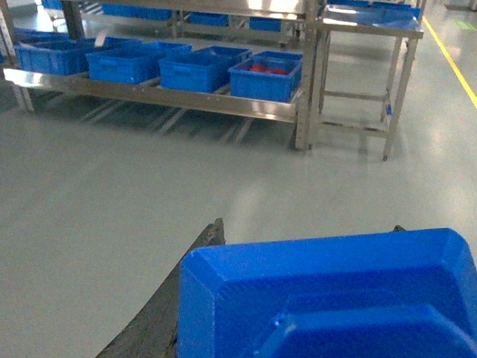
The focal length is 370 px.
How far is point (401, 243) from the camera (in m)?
0.064
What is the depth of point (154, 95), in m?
2.168
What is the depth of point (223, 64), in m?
2.303
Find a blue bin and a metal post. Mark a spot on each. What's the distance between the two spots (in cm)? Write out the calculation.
Blue bin: pixel (252, 84), depth ~ 205.4 cm
Metal post: pixel (413, 42), depth ~ 186.9 cm
Offset across the image ~ 85.8 cm
Depth offset = 205.4 - 186.9 = 18.5 cm
Straight-line distance = sqrt(offset across the image**2 + depth offset**2) = sqrt(85.8**2 + 18.5**2) = 87.8 cm
